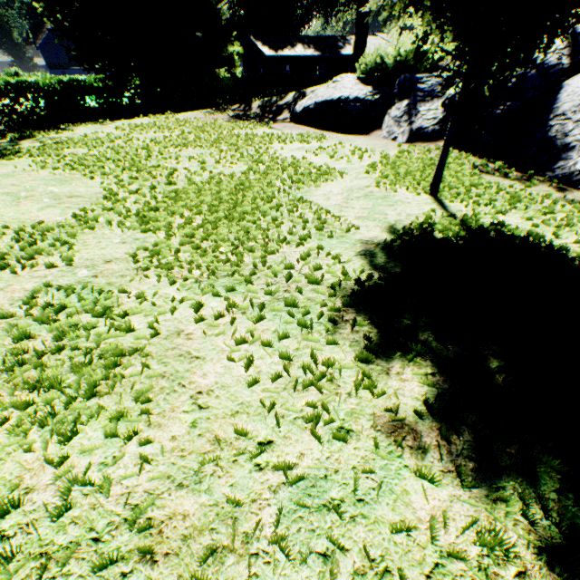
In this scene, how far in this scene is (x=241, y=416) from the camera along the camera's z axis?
174cm

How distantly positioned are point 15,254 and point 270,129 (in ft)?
27.5

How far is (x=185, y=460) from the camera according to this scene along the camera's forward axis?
151 centimetres

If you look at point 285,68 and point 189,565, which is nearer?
point 189,565

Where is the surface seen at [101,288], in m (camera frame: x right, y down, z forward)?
(-1.73, -0.01, 2.66)

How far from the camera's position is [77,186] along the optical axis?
5.12m

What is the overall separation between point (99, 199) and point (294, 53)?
4307cm

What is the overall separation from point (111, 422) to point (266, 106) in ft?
47.6

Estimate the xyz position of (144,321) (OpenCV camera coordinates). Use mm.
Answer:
(-1198, 258, 2389)

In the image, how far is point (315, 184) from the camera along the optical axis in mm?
4891

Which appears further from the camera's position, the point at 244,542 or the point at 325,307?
the point at 325,307

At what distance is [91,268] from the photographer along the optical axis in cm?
303

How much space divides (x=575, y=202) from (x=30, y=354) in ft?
21.7

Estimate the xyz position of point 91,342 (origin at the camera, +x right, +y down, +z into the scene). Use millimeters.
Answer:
(-1502, 393, 2189)

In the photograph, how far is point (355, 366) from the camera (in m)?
2.01

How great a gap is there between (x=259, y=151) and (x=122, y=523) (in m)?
7.09

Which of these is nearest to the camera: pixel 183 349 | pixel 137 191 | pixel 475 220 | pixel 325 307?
pixel 183 349

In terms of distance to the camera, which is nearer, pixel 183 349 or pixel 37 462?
pixel 37 462

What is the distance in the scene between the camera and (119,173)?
5.62 metres

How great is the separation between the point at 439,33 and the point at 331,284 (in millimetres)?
3306

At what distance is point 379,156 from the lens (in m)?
6.56

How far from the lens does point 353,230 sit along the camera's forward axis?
3654 millimetres

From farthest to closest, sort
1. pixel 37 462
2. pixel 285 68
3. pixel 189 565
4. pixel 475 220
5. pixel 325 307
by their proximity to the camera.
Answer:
pixel 285 68
pixel 475 220
pixel 325 307
pixel 37 462
pixel 189 565
